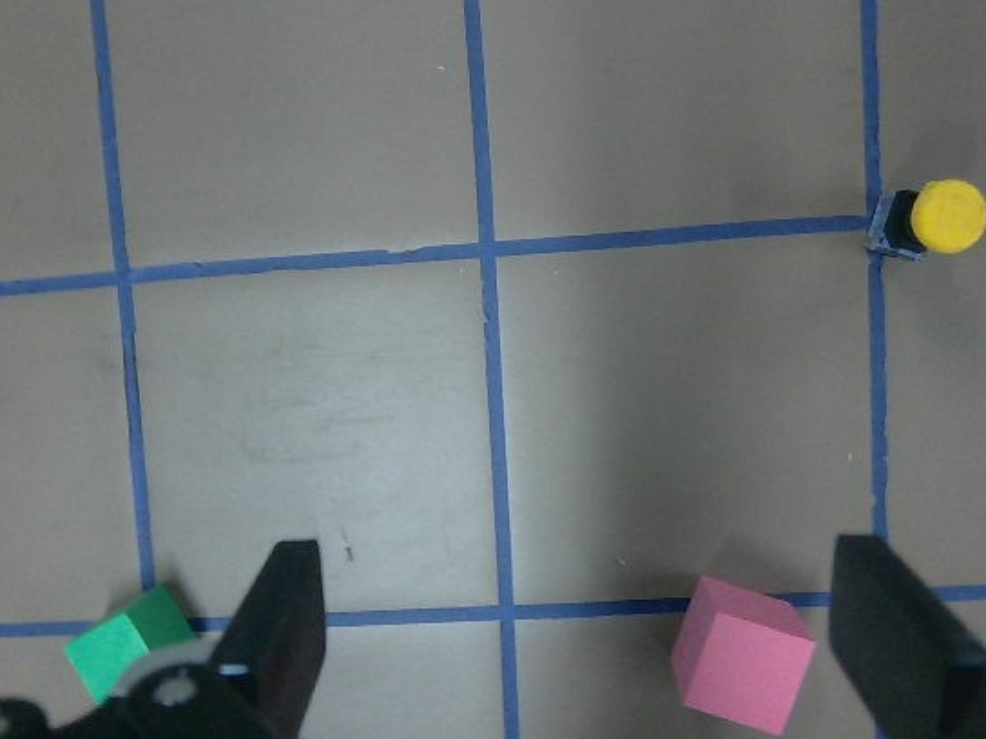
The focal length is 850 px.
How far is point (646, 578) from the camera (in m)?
0.543
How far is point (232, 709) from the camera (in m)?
0.097
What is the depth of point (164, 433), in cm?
55.4
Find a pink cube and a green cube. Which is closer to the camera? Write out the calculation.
Pink cube: at (744, 649), depth ≈ 48.0 cm
Green cube: at (151, 623), depth ≈ 52.9 cm
Depths: 48.0 < 52.9
Closer to the camera: pink cube
